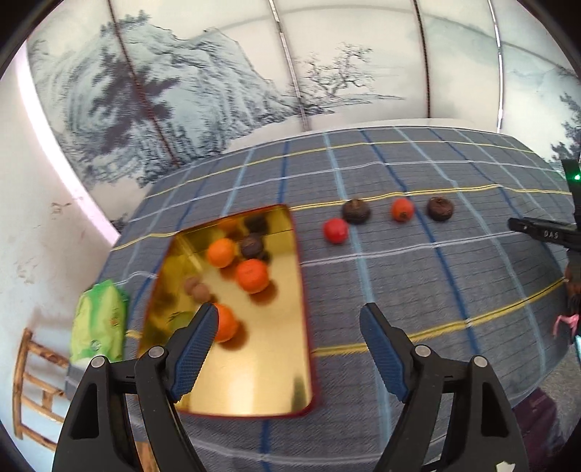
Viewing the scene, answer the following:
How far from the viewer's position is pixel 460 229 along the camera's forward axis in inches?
9.59

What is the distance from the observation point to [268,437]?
0.472ft

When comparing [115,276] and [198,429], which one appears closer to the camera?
[198,429]

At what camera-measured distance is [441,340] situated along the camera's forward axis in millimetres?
164

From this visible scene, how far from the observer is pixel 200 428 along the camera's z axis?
0.15 metres

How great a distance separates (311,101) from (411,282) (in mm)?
689

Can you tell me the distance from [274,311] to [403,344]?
178 millimetres

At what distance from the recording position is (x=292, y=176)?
424mm

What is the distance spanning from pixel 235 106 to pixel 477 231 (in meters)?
0.74

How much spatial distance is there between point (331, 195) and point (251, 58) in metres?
0.57

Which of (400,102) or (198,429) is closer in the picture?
(198,429)

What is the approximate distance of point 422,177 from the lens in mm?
338

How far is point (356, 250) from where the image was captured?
0.874 ft

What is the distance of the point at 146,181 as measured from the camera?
2.439 ft

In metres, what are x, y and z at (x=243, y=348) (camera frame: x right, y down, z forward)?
(-0.047, 0.106, 0.214)

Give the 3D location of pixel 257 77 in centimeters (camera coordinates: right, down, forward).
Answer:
(-10.2, -54.6, 56.4)

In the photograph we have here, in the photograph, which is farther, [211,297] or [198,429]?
[211,297]

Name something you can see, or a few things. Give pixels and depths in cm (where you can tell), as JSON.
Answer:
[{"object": "red fruit", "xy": [335, 230], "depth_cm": 26.6}, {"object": "green packet", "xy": [100, 327]}, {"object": "gold tin tray", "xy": [254, 381], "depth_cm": 18.7}, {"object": "dark fruit", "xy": [252, 246], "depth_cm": 28.0}, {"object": "wooden chair", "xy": [33, 381]}, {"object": "orange-red fruit", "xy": [402, 210], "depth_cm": 26.3}]
